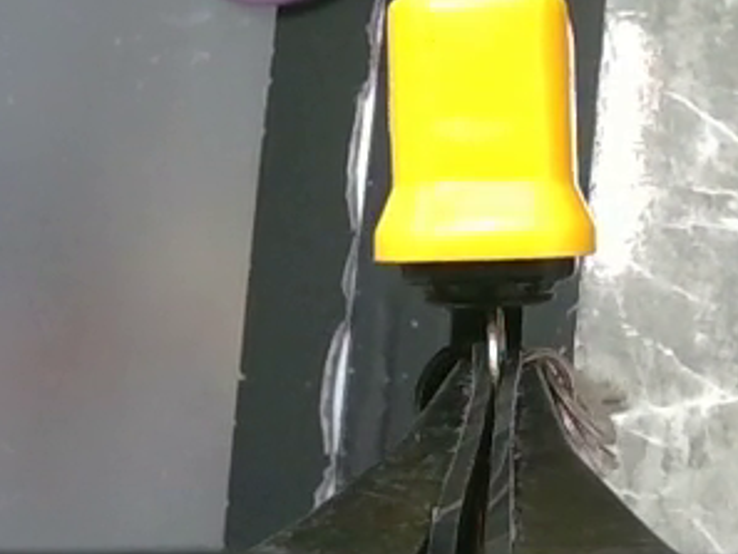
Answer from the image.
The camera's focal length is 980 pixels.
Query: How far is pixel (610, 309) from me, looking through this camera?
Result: 15.6 inches
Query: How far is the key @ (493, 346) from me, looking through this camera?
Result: 5.2 inches
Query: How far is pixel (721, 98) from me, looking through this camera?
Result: 15.1 inches
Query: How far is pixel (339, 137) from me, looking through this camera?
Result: 17.9 inches
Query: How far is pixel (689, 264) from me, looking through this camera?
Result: 15.1 inches
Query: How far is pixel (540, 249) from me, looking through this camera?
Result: 4.5 inches
